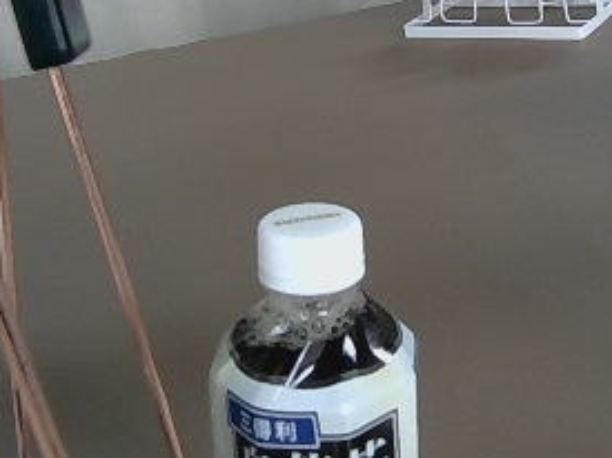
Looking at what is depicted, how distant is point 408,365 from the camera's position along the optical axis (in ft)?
0.998

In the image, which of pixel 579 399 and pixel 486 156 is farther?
pixel 486 156

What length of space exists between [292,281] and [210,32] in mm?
1717

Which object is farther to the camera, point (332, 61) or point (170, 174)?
point (332, 61)

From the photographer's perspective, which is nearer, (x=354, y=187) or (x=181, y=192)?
(x=354, y=187)

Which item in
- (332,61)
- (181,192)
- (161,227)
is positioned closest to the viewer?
(161,227)

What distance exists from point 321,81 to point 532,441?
66.1 cm

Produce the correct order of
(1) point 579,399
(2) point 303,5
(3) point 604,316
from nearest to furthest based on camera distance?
(1) point 579,399, (3) point 604,316, (2) point 303,5

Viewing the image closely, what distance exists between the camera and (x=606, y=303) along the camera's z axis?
2.047 feet

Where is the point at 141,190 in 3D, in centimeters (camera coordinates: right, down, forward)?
(-14.5, -3.5, 92.1)

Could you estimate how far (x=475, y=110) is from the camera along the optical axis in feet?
3.131

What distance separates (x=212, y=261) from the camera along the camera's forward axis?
77.0 cm

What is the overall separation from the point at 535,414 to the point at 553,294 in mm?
120

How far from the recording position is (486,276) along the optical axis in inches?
26.68

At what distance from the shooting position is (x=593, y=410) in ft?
1.761

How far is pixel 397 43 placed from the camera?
1208mm

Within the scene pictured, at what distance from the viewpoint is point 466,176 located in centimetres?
82.4

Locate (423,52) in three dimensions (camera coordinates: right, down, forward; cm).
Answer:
(13.4, -20.1, 115.1)

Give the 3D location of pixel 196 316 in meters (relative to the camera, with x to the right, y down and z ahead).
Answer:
(-0.072, 0.058, 0.699)

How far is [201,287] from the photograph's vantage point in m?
0.737

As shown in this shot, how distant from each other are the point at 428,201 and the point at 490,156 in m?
0.089

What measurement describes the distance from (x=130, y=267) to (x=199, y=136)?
0.266 meters

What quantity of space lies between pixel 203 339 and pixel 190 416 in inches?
3.29
